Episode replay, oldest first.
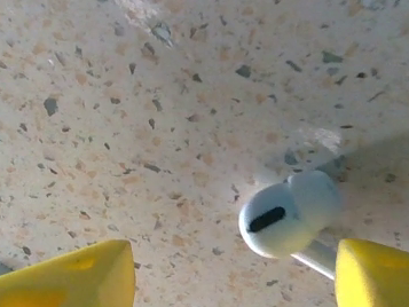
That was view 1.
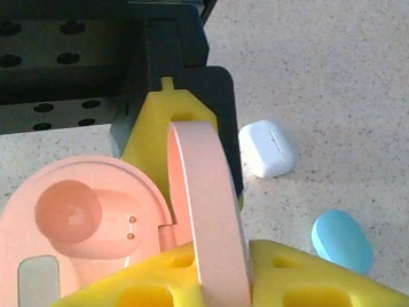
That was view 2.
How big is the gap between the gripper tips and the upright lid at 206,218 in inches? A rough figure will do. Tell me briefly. roughly 1 in
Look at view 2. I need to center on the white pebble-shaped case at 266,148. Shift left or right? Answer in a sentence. That's right.
